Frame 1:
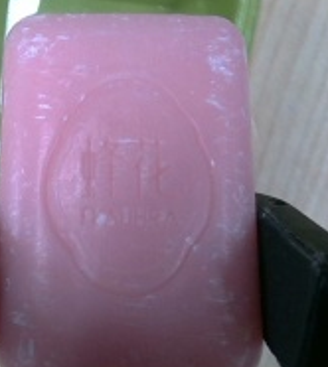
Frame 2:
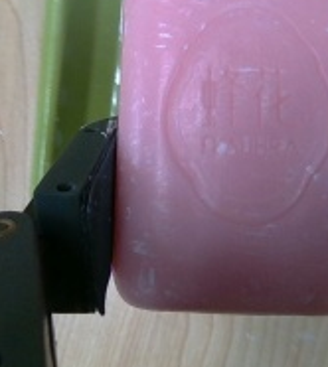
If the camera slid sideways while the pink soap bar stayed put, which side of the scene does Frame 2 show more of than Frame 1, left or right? left
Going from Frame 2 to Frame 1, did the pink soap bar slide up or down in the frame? down
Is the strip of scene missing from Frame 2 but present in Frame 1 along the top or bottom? top
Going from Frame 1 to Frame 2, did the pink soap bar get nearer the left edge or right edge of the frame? right edge
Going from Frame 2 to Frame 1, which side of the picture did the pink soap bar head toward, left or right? left
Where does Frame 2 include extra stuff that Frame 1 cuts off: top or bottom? bottom
